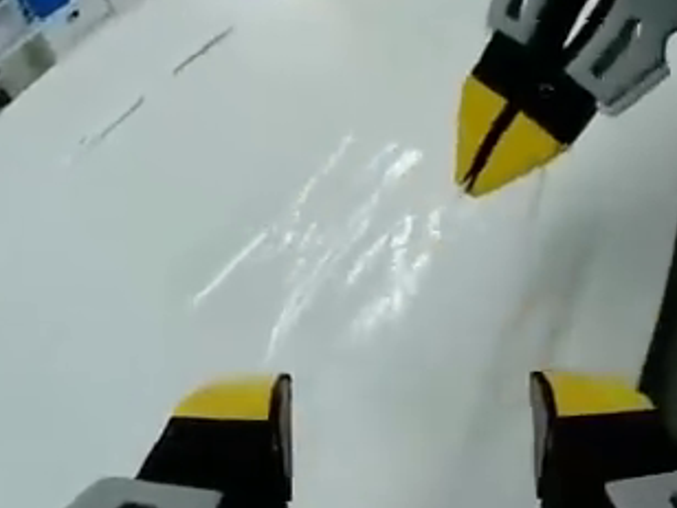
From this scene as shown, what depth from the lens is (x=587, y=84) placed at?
14.5cm

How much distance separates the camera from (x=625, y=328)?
19.2cm

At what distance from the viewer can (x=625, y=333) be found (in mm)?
190

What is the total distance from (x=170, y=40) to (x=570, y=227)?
0.694 m

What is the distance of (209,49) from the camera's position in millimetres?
581

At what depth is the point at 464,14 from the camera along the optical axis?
42.6 cm

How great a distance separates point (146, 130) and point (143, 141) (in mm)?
22

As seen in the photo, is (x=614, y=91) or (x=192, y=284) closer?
(x=614, y=91)

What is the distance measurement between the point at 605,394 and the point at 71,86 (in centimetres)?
91.7

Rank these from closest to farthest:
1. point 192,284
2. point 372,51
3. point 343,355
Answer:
point 343,355
point 192,284
point 372,51

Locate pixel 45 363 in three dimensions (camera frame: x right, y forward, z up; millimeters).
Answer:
(-229, 305, -96)

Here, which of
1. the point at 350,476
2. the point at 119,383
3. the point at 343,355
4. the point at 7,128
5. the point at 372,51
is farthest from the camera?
the point at 7,128

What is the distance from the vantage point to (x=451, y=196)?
0.922 ft

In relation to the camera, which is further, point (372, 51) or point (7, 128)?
point (7, 128)

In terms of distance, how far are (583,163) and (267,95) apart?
0.305m

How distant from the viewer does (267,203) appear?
33.4 cm

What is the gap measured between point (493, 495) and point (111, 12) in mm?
2655

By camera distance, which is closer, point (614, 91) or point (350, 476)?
point (614, 91)

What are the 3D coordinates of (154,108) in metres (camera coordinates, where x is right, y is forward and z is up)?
(-0.227, 0.515, 0.164)

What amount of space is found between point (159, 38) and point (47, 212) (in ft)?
1.394

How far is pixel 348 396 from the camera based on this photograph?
0.224 metres

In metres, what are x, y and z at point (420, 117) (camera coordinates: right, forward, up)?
(0.062, 0.339, 0.103)

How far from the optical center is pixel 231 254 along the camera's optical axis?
0.313 meters
